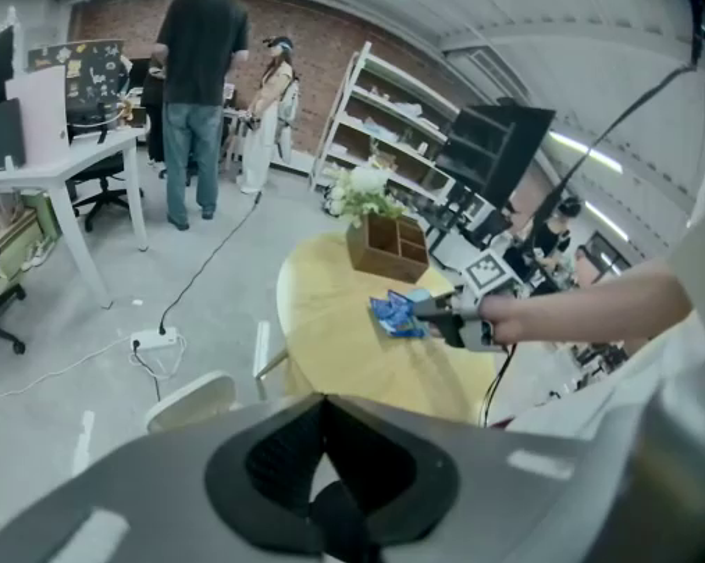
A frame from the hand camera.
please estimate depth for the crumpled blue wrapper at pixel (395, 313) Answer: Roughly 437 mm.
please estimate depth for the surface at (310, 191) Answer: Roughly 2762 mm.
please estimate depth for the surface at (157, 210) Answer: Roughly 1258 mm.
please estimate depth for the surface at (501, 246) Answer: Roughly 4303 mm.
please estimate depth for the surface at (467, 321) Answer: Roughly 329 mm.
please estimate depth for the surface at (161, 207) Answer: Roughly 1300 mm.
